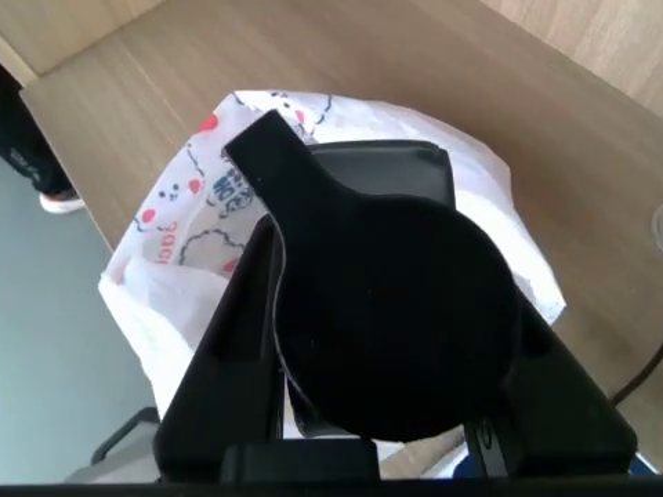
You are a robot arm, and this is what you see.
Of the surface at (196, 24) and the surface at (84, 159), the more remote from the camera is the surface at (196, 24).
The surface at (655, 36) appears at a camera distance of 384 mm.
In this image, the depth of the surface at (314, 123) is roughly 347 mm.
